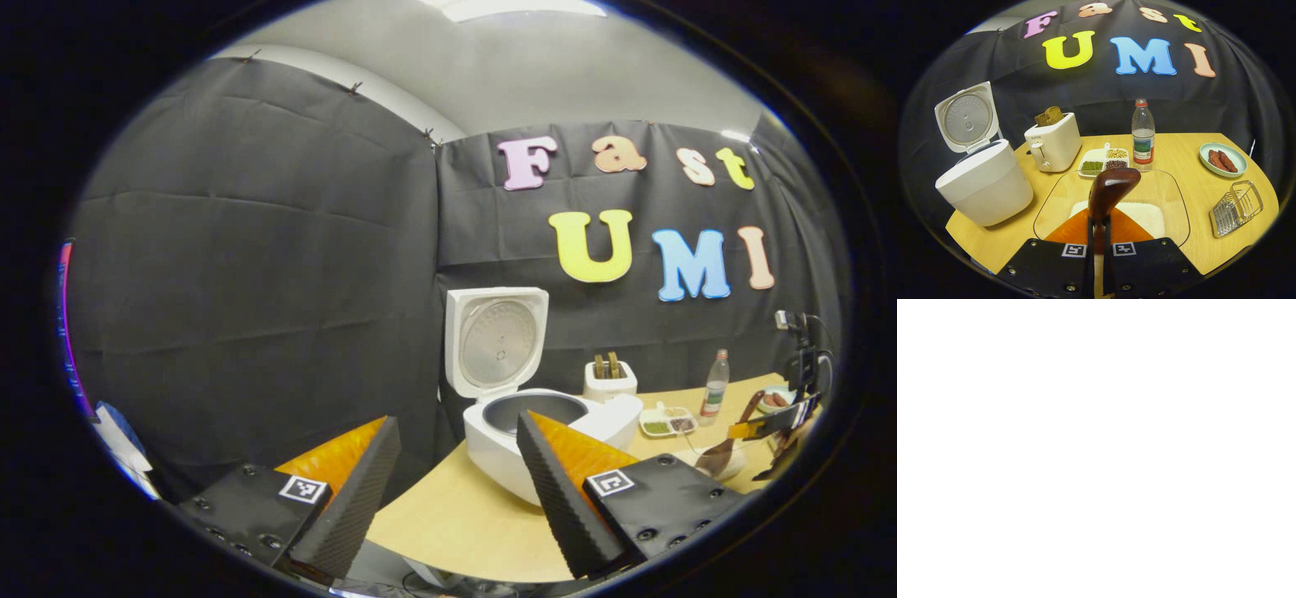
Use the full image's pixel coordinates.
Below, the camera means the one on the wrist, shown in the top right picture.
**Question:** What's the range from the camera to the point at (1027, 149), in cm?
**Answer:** Maybe 65.1 cm.

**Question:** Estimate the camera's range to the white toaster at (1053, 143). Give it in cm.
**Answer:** 37.3 cm from the camera.

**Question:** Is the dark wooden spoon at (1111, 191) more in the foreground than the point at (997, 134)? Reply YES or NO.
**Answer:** YES

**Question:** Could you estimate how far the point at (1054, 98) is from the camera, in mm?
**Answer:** Close to 722 mm.

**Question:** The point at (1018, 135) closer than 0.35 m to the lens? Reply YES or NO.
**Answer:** NO

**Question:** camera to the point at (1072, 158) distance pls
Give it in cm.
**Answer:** 46.3 cm or so.

